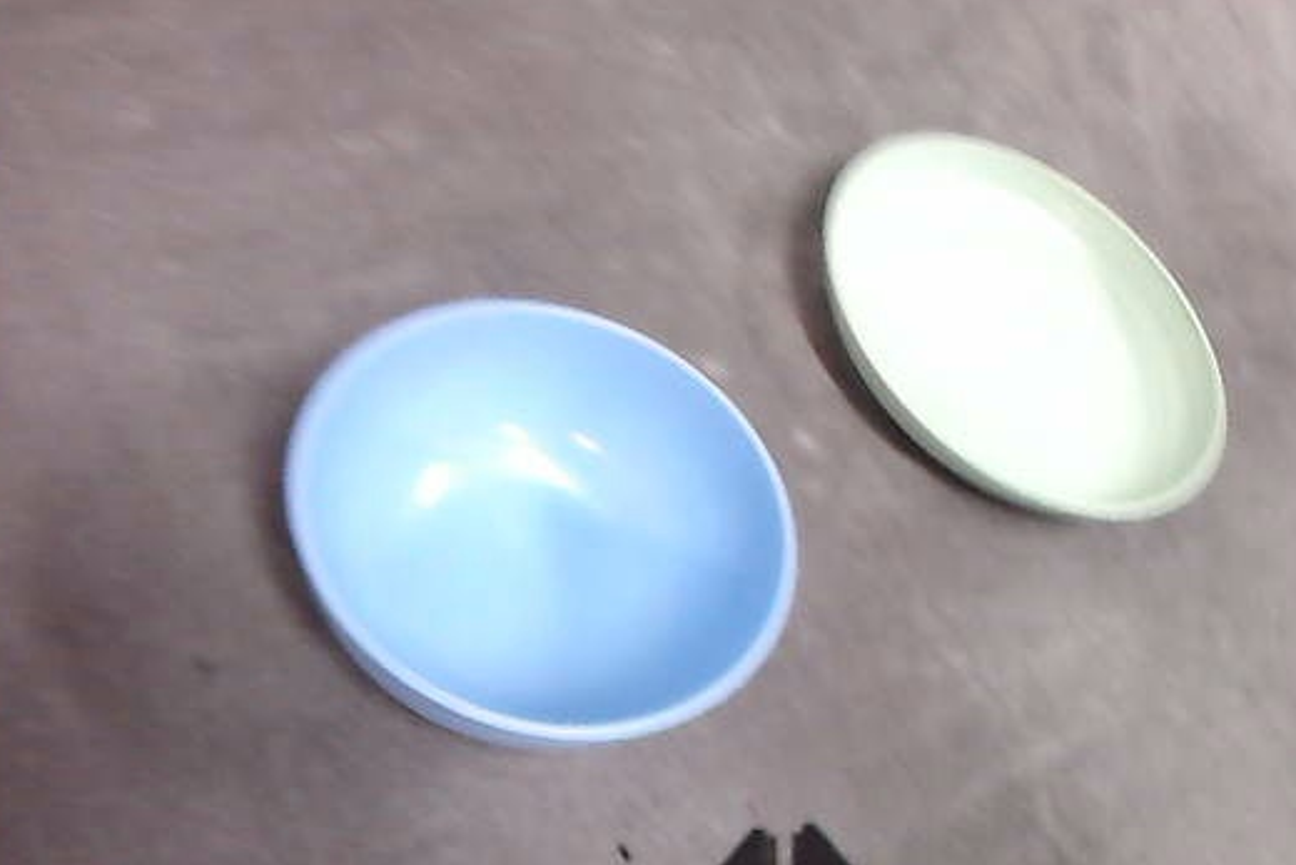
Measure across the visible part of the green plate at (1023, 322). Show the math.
Physical size ≈ 20.2 cm
Edges: (849, 162), (1189, 502)
Size in the image = √((1189 - 849)² + (502 - 162)²) = 481 px
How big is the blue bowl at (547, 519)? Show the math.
Physical size ≈ 13.9 cm
Edges: (285, 520), (791, 520)
Size in the image = 791 - 285 = 506 px
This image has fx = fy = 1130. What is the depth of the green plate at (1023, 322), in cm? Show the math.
Distance from the camera = focal length · physical size / size in the image = 1130 · 20.2 / 481 = 47.5 cm
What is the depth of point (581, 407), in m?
0.353
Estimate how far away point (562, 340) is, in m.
0.339
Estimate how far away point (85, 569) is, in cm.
30.0
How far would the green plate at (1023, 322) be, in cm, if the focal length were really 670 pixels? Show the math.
Distance from the camera = focal length · physical size / size in the image = 670 · 20.2 / 481 = 28.1 cm
